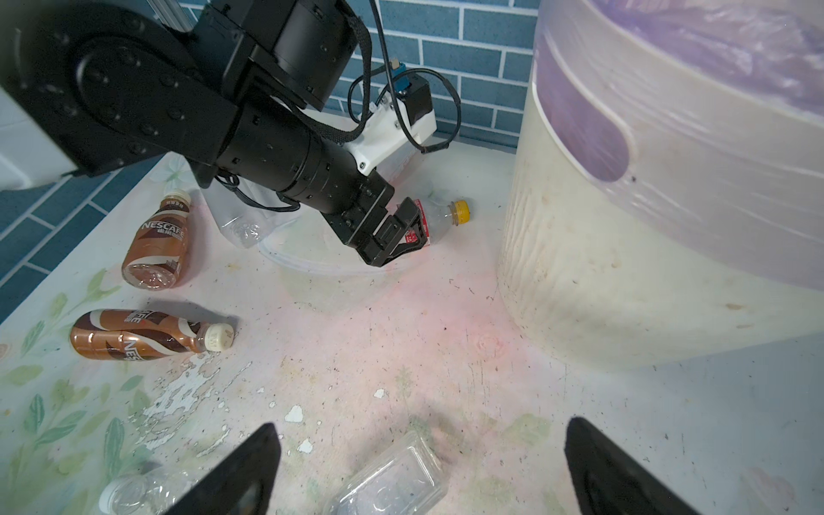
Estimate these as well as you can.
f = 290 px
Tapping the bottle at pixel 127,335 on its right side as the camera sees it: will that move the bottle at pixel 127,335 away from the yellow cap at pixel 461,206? Yes
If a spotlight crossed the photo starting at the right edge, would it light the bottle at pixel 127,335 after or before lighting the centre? After
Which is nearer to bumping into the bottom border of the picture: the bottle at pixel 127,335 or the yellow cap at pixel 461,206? The bottle
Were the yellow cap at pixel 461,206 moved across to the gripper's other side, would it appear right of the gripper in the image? No
